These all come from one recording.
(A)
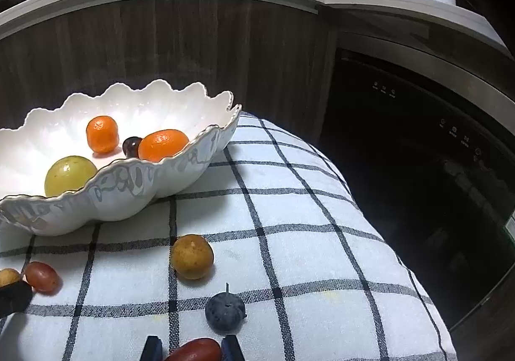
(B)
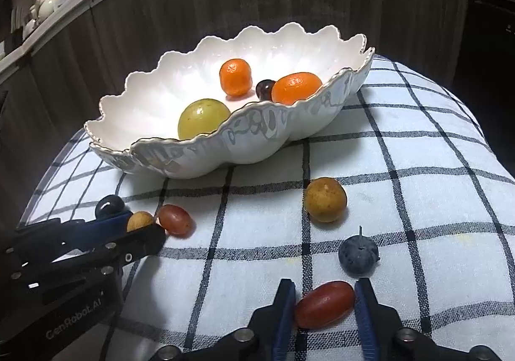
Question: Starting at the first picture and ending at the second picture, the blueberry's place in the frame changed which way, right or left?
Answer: Right

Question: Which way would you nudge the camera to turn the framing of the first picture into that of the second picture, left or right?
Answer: Left

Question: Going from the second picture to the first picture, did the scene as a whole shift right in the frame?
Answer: No

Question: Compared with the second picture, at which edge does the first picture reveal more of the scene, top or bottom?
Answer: Top

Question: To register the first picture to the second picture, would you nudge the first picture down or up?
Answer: Up

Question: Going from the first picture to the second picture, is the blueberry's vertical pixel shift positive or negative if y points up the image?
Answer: Positive

